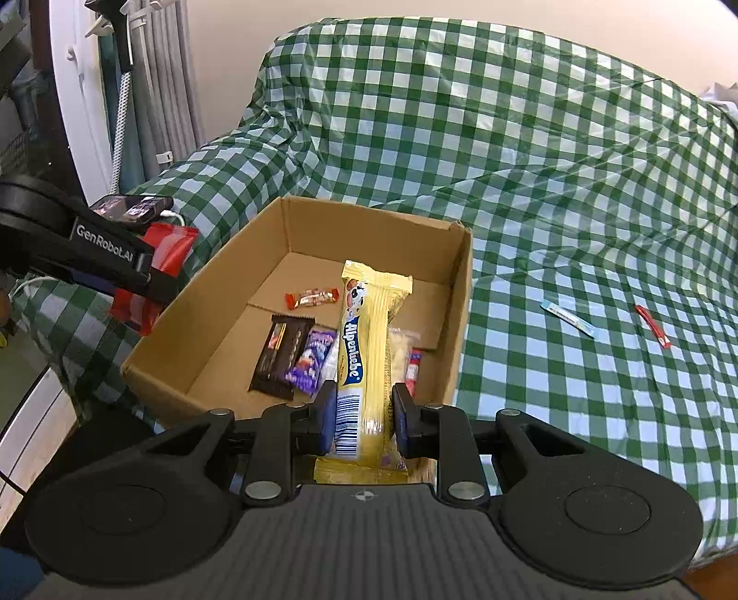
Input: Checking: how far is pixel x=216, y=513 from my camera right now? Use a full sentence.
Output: The z-distance from the camera to pixel x=216, y=513 is 4.7 cm.
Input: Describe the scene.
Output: A black gripper holds a yellow packet in front of an open cardboard box with several wrapped items inside. The box sits on a green and white checked cover, with two thin sticks lying to its right. Another black gripper at the left holds something in a red wrapper.
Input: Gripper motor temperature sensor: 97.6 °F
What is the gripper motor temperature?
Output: The gripper motor temperature is 97.6 °F.
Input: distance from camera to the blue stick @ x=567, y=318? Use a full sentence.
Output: In this image, the depth of the blue stick @ x=567, y=318 is roughly 46.7 cm.
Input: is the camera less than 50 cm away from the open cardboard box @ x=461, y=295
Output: yes
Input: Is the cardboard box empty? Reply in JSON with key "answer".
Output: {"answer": "no"}
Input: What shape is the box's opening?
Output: Roughly rectangular
